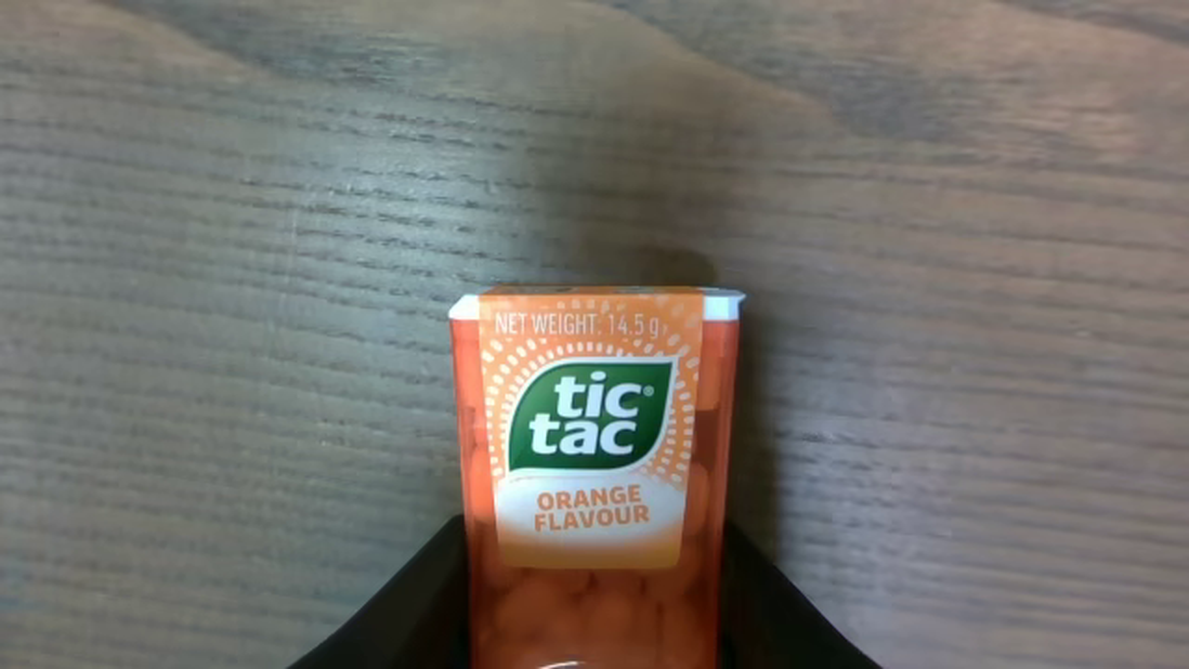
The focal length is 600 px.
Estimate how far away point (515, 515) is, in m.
0.08
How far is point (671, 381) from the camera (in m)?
0.07
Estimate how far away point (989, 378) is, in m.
0.09
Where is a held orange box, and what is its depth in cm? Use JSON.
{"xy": [595, 463], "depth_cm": 7.5}
